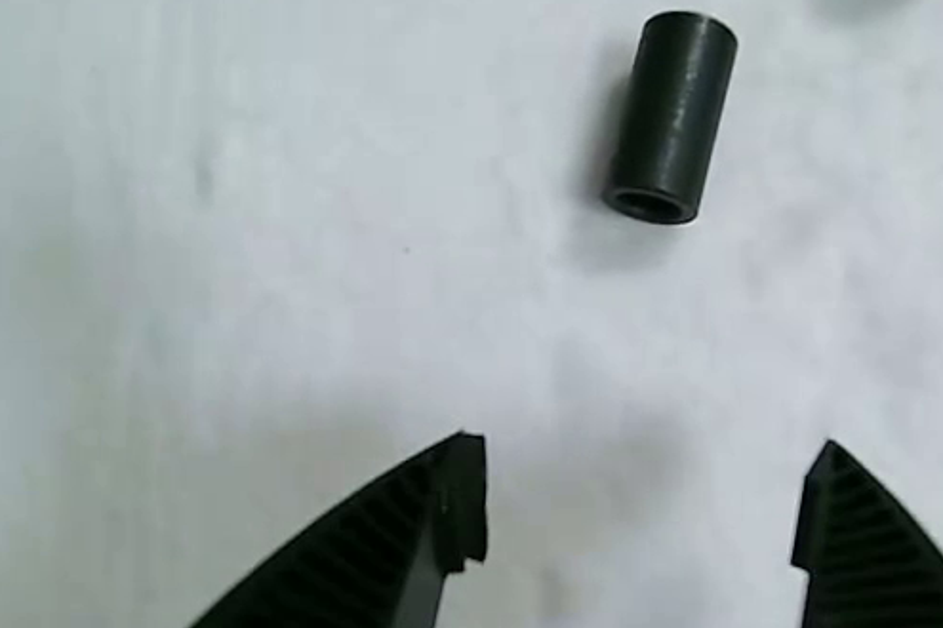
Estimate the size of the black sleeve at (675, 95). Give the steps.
Actual size ≈ 3.9 cm
Edge pixels: (645, 222), (695, 15)
Apparent size = √((695 - 645)² + (222 - 15)²) = 213 px
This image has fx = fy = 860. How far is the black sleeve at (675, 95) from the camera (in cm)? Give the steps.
Distance from the camera = focal length × actual size / apparent size = 860 × 3.9 / 213 = 15.7 cm
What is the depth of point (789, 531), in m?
0.146
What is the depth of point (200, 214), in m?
0.175
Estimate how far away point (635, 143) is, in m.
0.156
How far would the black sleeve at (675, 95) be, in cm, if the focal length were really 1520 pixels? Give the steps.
Distance from the camera = focal length × actual size / apparent size = 1520 × 3.9 / 213 = 27.8 cm
